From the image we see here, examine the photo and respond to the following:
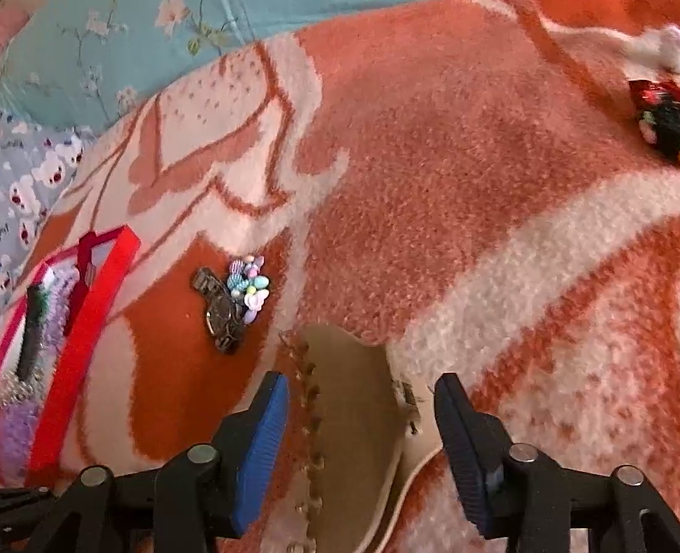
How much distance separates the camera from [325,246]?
259mm

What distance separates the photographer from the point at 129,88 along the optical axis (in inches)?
20.14

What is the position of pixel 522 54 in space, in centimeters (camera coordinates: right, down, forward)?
(16.7, -20.9, 28.1)

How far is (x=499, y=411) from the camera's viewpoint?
132mm

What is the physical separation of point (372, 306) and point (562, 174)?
0.442ft

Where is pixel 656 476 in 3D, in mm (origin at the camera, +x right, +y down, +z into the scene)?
(107, 68, 82)

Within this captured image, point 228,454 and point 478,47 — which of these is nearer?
point 228,454

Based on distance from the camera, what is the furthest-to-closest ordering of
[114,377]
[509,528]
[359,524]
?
[114,377] > [359,524] > [509,528]

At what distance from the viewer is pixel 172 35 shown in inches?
17.36

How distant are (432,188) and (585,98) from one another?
143mm

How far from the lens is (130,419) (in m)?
0.233

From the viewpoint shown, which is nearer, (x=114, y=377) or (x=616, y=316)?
(x=616, y=316)

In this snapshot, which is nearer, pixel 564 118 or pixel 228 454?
pixel 228 454

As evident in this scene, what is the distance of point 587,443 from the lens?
105mm

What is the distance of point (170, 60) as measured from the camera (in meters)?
0.475

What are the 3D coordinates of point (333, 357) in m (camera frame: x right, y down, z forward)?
(-0.003, 0.033, 0.154)

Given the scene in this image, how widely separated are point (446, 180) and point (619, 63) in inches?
8.20

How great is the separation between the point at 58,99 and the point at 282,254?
0.656 meters

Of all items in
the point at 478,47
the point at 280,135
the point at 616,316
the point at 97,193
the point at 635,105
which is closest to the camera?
the point at 616,316

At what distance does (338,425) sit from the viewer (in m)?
0.128

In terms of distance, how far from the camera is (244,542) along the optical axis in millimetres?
134

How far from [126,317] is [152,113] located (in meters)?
0.362

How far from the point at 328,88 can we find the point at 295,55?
70 mm
